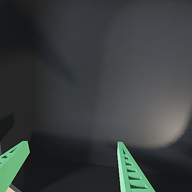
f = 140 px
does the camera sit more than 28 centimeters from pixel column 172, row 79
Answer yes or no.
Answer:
No.
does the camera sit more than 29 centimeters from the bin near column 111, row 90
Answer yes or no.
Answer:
No.
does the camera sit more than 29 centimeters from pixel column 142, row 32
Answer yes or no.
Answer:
No.
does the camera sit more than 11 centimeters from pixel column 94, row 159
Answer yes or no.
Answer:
Yes.
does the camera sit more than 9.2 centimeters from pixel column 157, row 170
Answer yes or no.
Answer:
Yes.
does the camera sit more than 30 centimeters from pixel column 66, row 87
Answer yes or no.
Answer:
No.
